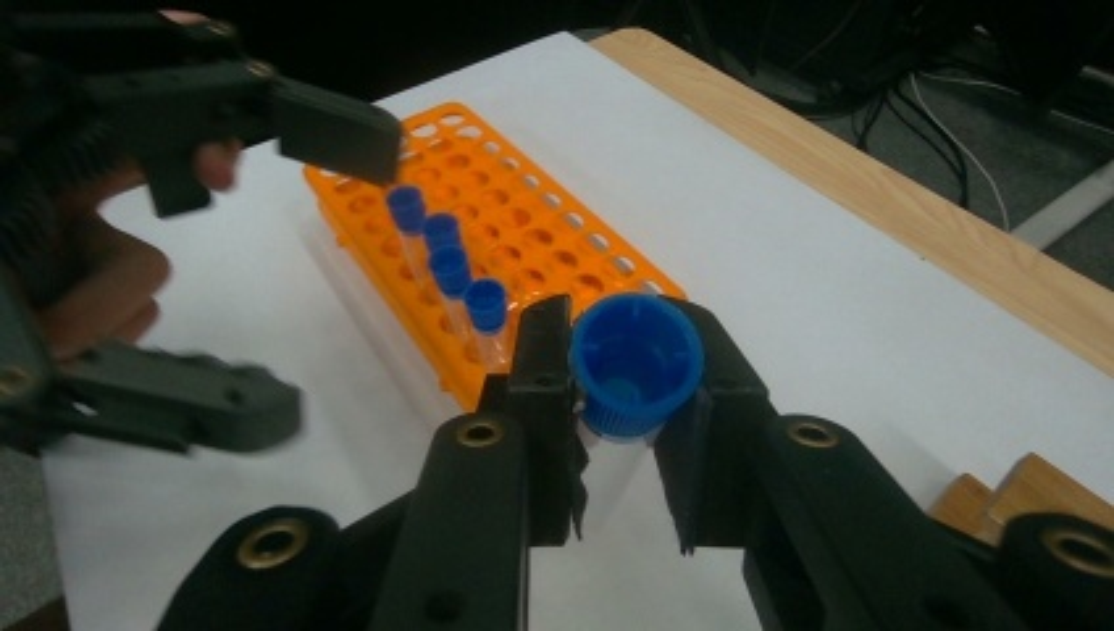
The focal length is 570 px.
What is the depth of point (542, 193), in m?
0.35
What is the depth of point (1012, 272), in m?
0.40
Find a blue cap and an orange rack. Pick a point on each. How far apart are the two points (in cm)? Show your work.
Blue cap: pixel (637, 356), depth ≈ 8.6 cm
Orange rack: pixel (542, 245), depth ≈ 33.3 cm
Difference across the image ≈ 5.0 cm
Depth difference = 33.3 - 8.6 = 24.7 cm
Total distance = √(difference across the image² + depth difference²) = √(5.0² + 24.7²) = 25.2 cm
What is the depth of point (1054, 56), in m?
1.30
